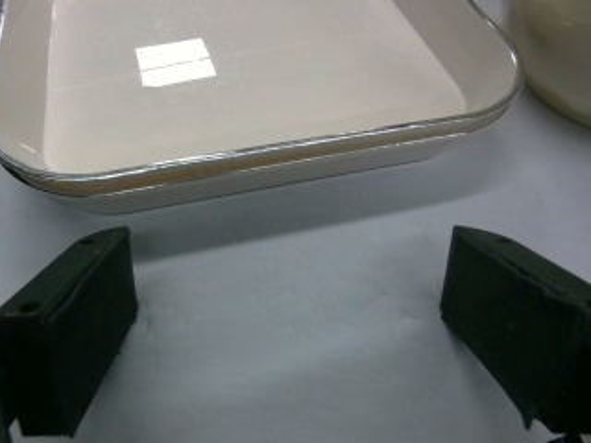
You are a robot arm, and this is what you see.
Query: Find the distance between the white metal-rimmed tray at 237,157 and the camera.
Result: The white metal-rimmed tray at 237,157 sits about 93 millimetres away.
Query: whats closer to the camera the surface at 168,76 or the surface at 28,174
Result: The surface at 28,174 is closer.
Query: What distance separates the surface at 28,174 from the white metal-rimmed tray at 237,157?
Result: They're about 48 millimetres apart.
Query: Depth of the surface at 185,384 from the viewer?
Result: 89 millimetres or so.
